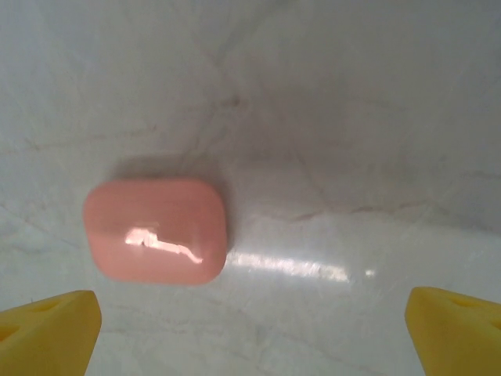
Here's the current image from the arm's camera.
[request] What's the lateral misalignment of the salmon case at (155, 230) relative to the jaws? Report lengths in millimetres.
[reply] 37 left
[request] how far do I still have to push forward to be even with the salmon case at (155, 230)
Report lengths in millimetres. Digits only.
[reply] 32
